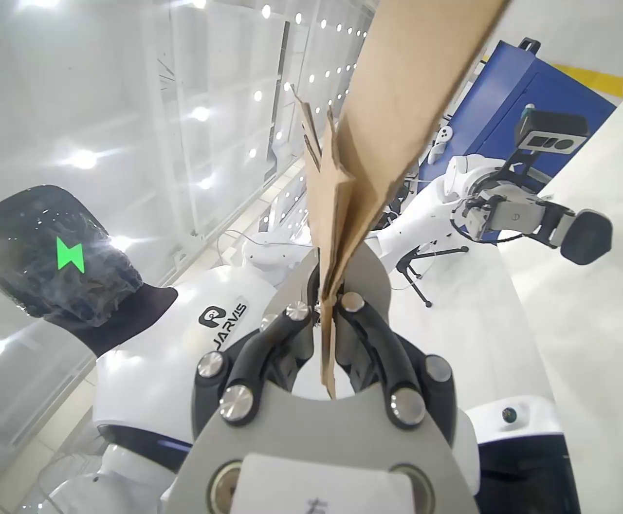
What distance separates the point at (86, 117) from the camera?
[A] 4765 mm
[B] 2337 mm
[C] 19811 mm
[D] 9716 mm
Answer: [B] 2337 mm
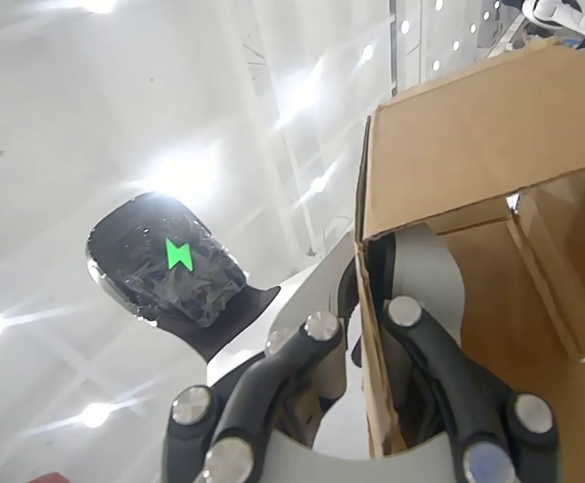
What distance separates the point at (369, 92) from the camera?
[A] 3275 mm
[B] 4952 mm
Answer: [B] 4952 mm
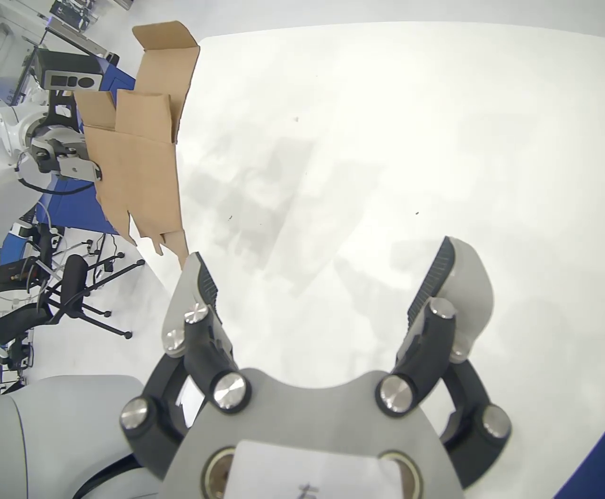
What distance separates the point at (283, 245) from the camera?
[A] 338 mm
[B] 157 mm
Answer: [A] 338 mm
